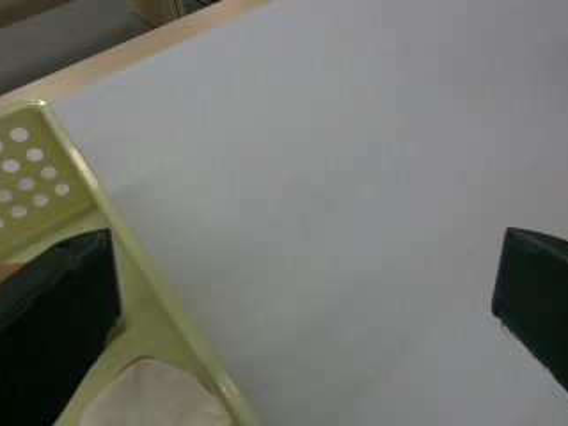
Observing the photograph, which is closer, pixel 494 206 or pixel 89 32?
pixel 494 206

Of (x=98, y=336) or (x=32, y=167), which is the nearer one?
(x=98, y=336)

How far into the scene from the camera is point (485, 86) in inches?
12.63

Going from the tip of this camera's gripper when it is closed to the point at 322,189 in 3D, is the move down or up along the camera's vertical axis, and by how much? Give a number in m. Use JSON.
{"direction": "up", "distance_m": 0.024}

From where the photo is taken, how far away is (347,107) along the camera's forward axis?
12.52 inches

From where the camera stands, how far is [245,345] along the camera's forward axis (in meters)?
0.20

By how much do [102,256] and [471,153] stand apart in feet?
0.87

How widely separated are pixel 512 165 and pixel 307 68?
0.632 feet

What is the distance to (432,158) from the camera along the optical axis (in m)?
0.27

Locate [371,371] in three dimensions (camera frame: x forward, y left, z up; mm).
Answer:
(190, -43, -78)

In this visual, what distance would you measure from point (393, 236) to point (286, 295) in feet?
0.24

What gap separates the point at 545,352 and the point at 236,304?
16.4 centimetres

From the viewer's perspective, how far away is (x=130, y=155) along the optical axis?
306mm

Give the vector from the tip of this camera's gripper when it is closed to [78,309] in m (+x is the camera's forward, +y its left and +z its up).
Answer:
(-0.043, 0.045, -0.010)

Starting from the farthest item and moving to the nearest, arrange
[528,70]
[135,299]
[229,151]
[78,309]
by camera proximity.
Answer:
[528,70] > [229,151] > [135,299] > [78,309]

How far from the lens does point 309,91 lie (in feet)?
1.10

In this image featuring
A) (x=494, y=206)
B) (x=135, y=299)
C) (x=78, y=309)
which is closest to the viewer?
(x=78, y=309)

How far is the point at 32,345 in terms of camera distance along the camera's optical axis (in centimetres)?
5.9

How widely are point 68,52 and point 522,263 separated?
220.9 cm

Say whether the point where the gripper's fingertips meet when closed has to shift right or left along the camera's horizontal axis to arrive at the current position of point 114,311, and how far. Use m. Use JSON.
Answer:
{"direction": "left", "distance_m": 0.043}

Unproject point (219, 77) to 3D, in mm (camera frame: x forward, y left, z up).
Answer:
(364, 62, 129)

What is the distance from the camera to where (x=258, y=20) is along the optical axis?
0.43m

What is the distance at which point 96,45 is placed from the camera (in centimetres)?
184.5

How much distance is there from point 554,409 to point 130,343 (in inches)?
8.20

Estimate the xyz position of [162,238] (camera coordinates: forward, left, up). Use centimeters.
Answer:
(25.1, 8.0, -1.7)

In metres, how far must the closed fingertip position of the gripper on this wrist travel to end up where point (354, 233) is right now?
0.13

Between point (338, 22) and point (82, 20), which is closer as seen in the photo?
point (338, 22)
